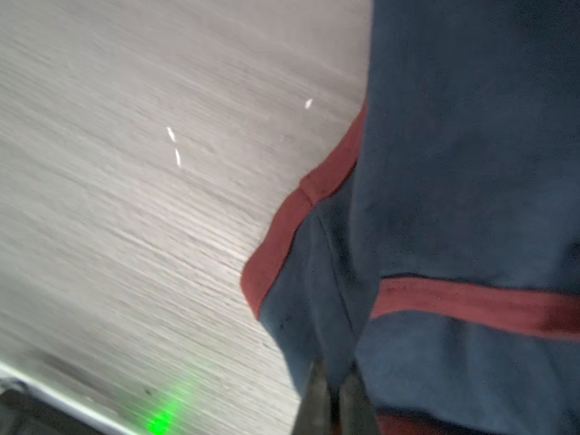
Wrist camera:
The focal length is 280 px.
whats closer to the camera pixel (300, 180) or pixel (2, 40)
pixel (300, 180)
whats closer to the camera pixel (119, 42) or pixel (5, 251)
pixel (119, 42)
whats closer to the camera pixel (519, 88) or pixel (289, 418)
pixel (519, 88)
